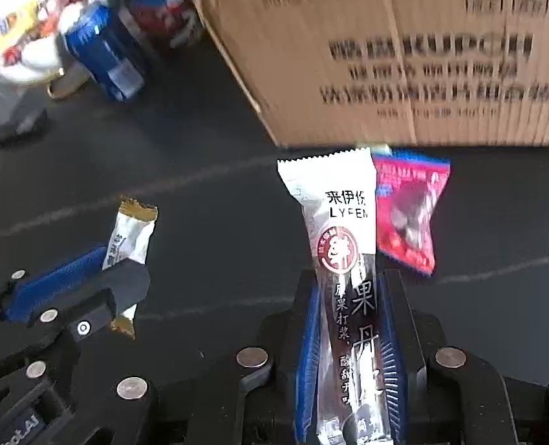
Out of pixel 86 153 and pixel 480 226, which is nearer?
pixel 480 226

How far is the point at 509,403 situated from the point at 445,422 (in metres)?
0.013

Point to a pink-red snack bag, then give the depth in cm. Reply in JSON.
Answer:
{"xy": [412, 214], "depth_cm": 21.5}

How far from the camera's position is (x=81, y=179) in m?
0.392

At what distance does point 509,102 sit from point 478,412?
18.6 centimetres

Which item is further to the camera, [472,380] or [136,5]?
[136,5]

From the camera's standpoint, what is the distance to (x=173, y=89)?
15.46 inches

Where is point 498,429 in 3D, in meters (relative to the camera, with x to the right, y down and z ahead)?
(0.036, 0.038, 0.054)

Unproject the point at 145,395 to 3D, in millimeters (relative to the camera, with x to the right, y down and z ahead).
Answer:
(-27, 35, 73)

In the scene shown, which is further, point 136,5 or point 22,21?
point 22,21

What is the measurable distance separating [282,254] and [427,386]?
0.190 meters

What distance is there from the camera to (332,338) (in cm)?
11.1

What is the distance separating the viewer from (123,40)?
368 mm

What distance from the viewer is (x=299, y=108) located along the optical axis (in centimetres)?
24.2

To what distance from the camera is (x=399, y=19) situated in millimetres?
160

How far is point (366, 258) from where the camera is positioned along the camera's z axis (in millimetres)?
114

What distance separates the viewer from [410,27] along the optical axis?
162 millimetres

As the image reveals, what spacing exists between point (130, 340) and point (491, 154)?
289 mm
